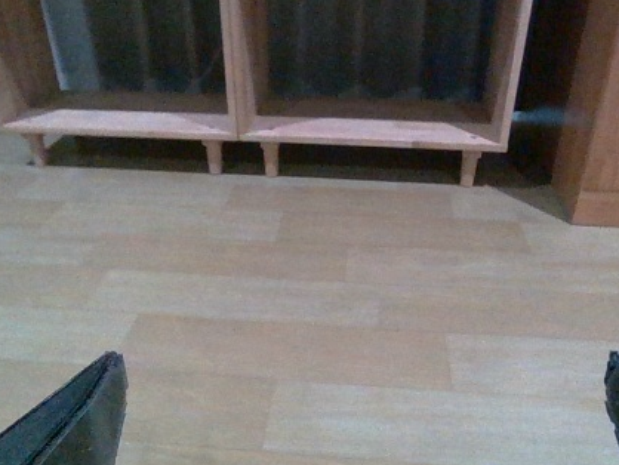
measured distance the surface at x=479, y=120 to the surface at x=249, y=108	556 millimeters
the surface at x=228, y=144 camera distance	1524 millimeters
closer to camera (the surface at x=479, y=120 vs the surface at x=197, y=356)	The surface at x=197, y=356
the surface at x=249, y=108 depth (from camera)	1377 millimeters
farther from lens, the surface at x=332, y=313 or the surface at x=443, y=434	The surface at x=332, y=313
